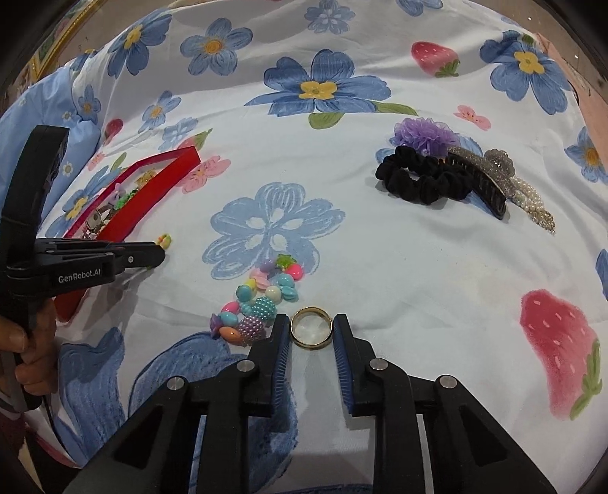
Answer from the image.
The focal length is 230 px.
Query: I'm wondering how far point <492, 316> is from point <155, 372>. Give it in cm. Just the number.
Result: 20.2
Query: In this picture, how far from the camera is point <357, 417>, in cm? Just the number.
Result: 8.9
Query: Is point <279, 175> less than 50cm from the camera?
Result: Yes.
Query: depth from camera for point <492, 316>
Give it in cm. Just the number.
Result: 10.7
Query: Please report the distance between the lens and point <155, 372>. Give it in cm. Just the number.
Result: 10.3
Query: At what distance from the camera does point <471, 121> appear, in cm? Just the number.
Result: 29.8
